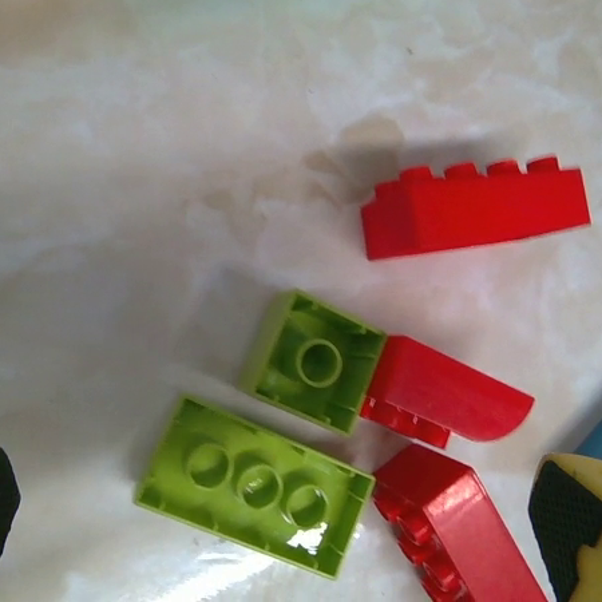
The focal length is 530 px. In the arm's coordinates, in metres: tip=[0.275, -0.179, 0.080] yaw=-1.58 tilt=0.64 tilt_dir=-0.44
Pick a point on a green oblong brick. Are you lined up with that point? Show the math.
Green oblong brick: pixel (256, 486)
Going straight down, the gripper lands at: (207, 429)
Gap right in the picture ≈ 0.014 m
Gap up in the picture ≈ -0.017 m
Picture right, in the arm's axes = (cos(yaw), sin(yaw)) = (cos(-1.58), sin(-1.58)) = (-0.009, -1.000)
Picture up, in the arm's axes = (-sin(yaw), cos(yaw)) = (1.000, -0.009)
Move = gap right × picture right + gap up × picture up = 0.014 × (-0.009, -1.000) + (-0.017) × (1.000, -0.009) = (-0.017, -0.014) m
Goal = tip + move = (0.275, -0.179) + (-0.017, -0.014) = (0.258, -0.193) m
Length of the move = √((-0.017)² + (-0.014)²) = 0.022 m
Lined up (within 0.02 m)? 0.022 ≥ 0.02, so no
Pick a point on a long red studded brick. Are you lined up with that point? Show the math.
Long red studded brick: pixel (478, 206)
Going straight down, the gripper lands at: (207, 429)
Gap right in the picture ≈ 0.074 m
Gap up in the picture ≈ 0.065 m
Picture right, in the arm's axes = (cos(yaw), sin(yaw)) = (cos(-1.58), sin(-1.58)) = (-0.009, -1.000)
Picture up, in the arm's axes = (-sin(yaw), cos(yaw)) = (1.000, -0.009)
Move = gap right × picture right + gap up × picture up = 0.074 × (-0.009, -1.000) + 0.065 × (1.000, -0.009) = (0.064, -0.075) m
Goal = tip + move = (0.275, -0.179) + (0.064, -0.075) = (0.339, -0.254) m
Length of the move = √(0.064² + (-0.075)²) = 0.099 m
Lined up (within 0.02 m)? 0.099 ≥ 0.02, so no
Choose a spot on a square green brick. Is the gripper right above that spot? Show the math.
Square green brick: pixel (313, 360)
Going straight down, the gripper lands at: (207, 429)
Gap right in the picture ≈ 0.029 m
Gap up in the picture ≈ 0.020 m
Picture right, in the arm's axes = (cos(yaw), sin(yaw)) = (cos(-1.58), sin(-1.58)) = (-0.009, -1.000)
Picture up, in the arm's axes = (-sin(yaw), cos(yaw)) = (1.000, -0.009)
Move = gap right × picture right + gap up × picture up = 0.029 × (-0.009, -1.000) + 0.020 × (1.000, -0.009) = (0.020, -0.029) m
Goal = tip + move = (0.275, -0.179) + (0.020, -0.029) = (0.295, -0.208) m
Length of the move = √(0.020² + (-0.029)²) = 0.035 m
Lined up (within 0.02 m)? 0.035 ≥ 0.02, so no
